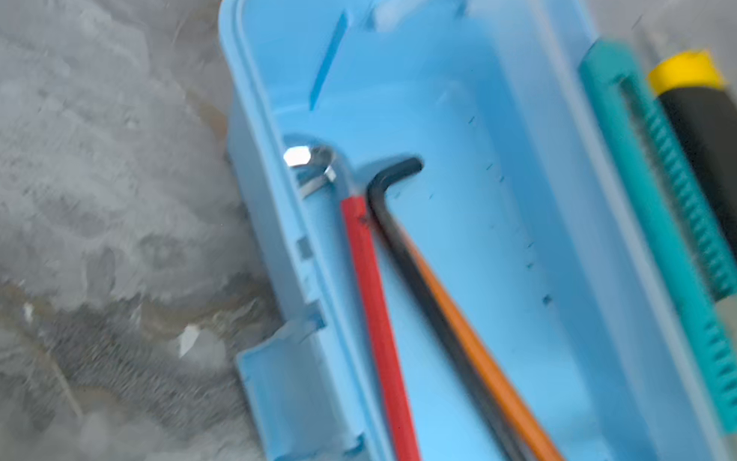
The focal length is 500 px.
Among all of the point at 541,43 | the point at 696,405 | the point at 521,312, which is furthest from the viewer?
the point at 521,312

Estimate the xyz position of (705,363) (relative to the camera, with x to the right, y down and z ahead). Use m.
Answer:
(0.115, 0.044, 0.181)

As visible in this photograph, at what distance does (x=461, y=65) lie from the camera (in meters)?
0.29

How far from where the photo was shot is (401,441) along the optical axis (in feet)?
0.67

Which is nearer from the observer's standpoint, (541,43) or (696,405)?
(696,405)

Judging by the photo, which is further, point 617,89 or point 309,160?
point 309,160

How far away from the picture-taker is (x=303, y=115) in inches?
10.16

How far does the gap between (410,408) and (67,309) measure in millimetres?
148

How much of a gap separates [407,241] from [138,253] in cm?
12.1

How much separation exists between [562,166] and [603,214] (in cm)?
2.2

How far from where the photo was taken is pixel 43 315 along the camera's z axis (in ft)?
0.61

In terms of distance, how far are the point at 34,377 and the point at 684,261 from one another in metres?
0.24

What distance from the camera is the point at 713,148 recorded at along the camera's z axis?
217 mm

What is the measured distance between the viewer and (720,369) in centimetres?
18.0

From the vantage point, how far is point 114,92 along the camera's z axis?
230 mm

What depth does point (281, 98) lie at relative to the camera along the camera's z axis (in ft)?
0.82

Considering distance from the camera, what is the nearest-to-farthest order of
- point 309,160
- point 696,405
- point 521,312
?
point 696,405 → point 309,160 → point 521,312

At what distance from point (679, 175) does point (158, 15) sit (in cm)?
23.4

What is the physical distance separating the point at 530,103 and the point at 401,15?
0.06 meters

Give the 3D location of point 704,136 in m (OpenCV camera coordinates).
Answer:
(0.128, -0.031, 0.218)

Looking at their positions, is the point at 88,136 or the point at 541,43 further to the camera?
the point at 88,136

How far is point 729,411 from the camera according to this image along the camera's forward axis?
176mm

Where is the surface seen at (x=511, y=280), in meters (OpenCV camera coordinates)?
(0.072, 0.027, 0.268)
